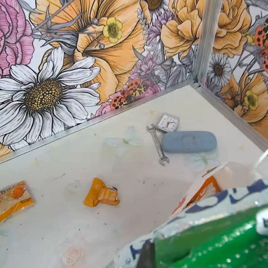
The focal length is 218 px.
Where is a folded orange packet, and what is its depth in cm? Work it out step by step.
Location: (101, 194)
Edge pixels: (89, 190), (119, 203)
Apparent size = sqrt((119 - 89)^2 + (203 - 190)^2) = 33 px
Real size ≈ 8.0 cm
Distance = focal length * real size / apparent size = 218 * 8.0 / 33 = 52.8 cm
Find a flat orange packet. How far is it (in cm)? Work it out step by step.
Location: (7, 203)
Edge pixels: (2, 189), (12, 214)
Apparent size = sqrt((12 - 2)^2 + (214 - 189)^2) = 27 px
Real size ≈ 6.2 cm
Distance = focal length * real size / apparent size = 218 * 6.2 / 27 = 50.1 cm
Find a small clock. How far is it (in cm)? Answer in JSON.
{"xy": [168, 123], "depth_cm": 68.7}
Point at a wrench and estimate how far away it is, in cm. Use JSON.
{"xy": [158, 143], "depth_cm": 66.3}
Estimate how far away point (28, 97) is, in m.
0.585
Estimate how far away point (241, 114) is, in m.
0.801
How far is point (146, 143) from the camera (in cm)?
66.4
